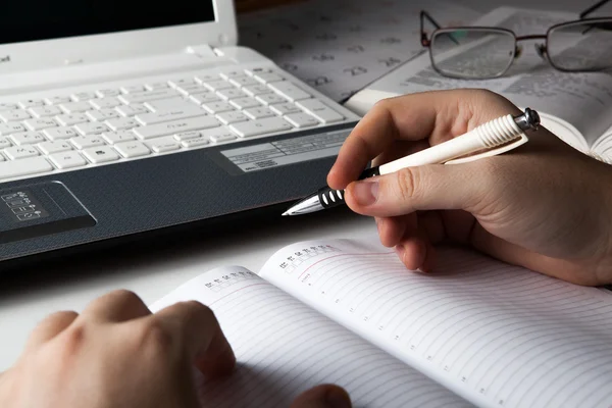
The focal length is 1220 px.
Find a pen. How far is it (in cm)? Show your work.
Pixel: (436, 155)
Edges: (283, 214), (538, 120)
Apparent size = √((538 - 283)² + (214 - 120)²) = 272 px
True size ≈ 12.2 cm
Depth = focal length · true size / apparent size = 1220 · 12.2 / 272 = 54.7 cm
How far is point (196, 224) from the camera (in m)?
0.59
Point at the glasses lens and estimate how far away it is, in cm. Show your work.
Pixel: (472, 52)
Edges: (431, 53), (514, 52)
Apparent size = √((514 - 431)² + (53 - 52)²) = 83 px
True size ≈ 5.8 cm
Depth = focal length · true size / apparent size = 1220 · 5.8 / 83 = 85.3 cm
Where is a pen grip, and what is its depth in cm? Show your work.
Pixel: (339, 194)
Edges: (320, 202), (377, 168)
Apparent size = √((377 - 320)² + (202 - 168)²) = 66 px
True size ≈ 3.2 cm
Depth = focal length · true size / apparent size = 1220 · 3.2 / 66 = 59.2 cm
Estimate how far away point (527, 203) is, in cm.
55.7
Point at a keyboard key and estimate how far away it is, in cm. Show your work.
Pixel: (175, 126)
Edges: (135, 133), (217, 120)
Apparent size = √((217 - 135)² + (133 - 120)²) = 83 px
True size ≈ 4.7 cm
Depth = focal length · true size / apparent size = 1220 · 4.7 / 83 = 69.1 cm
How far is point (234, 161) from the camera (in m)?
0.65
